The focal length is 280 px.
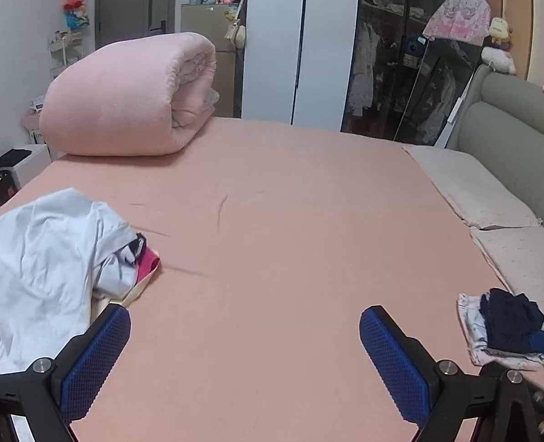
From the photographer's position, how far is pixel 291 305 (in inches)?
19.62

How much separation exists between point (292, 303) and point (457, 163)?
1.07 metres

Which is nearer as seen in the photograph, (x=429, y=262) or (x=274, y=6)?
(x=429, y=262)

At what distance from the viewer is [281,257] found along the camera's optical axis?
598 mm

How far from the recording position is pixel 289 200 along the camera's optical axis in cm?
78.5

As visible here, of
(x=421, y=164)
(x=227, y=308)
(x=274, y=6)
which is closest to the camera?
(x=227, y=308)

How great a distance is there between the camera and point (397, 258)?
0.63m

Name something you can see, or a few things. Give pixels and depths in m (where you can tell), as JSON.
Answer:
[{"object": "pink bed", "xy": [271, 232], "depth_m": 0.662}, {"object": "wardrobe", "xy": [338, 23], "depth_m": 1.537}, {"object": "grey headboard", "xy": [542, 151]}, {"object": "rolled pink quilt", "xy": [129, 95], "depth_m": 0.640}, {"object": "white garment", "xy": [35, 272], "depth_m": 0.333}]

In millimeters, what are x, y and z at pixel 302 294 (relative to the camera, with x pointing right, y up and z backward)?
(60, -141, -521)

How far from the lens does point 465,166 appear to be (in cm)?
103.4

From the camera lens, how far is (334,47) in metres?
1.64

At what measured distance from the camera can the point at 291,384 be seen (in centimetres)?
37.2

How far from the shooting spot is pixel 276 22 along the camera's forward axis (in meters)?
1.51

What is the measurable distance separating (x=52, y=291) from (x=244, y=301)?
0.34 m

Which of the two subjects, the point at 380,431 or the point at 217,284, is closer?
the point at 380,431

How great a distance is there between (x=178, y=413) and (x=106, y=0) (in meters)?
4.16

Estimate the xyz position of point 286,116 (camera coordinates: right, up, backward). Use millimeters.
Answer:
(118, 749, -1916)

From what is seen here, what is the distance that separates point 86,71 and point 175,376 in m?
0.84
